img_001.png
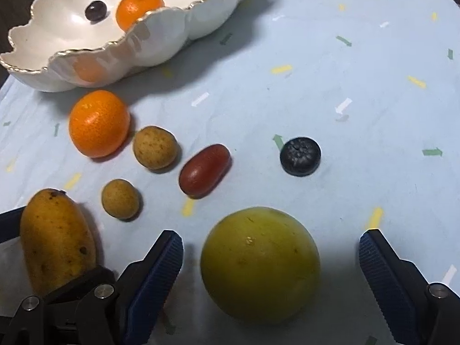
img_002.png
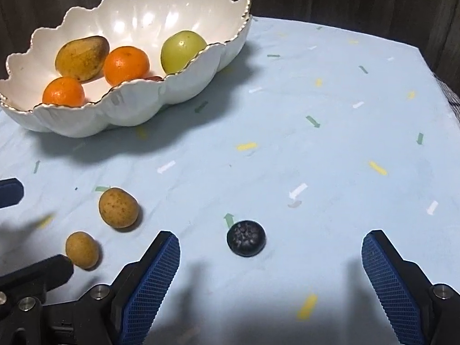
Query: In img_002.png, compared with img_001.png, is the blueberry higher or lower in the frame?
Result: Lower
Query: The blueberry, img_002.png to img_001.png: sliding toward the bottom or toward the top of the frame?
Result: Toward the top
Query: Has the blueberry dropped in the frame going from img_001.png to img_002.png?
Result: Yes
